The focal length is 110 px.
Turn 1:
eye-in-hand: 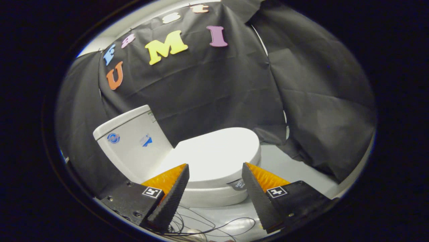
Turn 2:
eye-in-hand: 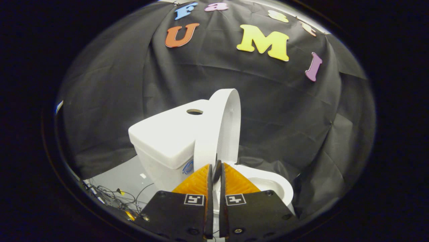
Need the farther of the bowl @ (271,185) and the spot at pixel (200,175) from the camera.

The bowl @ (271,185)

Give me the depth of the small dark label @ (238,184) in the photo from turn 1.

Around 24.8 cm

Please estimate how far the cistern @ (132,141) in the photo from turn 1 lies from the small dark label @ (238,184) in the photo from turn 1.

Around 44.1 cm

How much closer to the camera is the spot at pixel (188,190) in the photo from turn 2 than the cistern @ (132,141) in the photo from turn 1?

26.5 cm

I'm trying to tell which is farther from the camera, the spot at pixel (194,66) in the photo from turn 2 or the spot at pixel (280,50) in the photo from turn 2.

The spot at pixel (194,66) in the photo from turn 2

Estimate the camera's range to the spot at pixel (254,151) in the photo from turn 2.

Around 101.4 cm

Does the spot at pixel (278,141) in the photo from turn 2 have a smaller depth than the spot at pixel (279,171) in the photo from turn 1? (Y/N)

N

